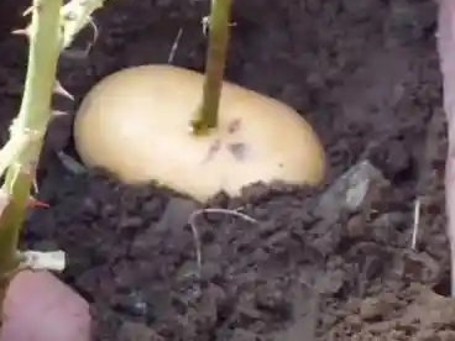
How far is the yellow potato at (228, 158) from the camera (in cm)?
32.7
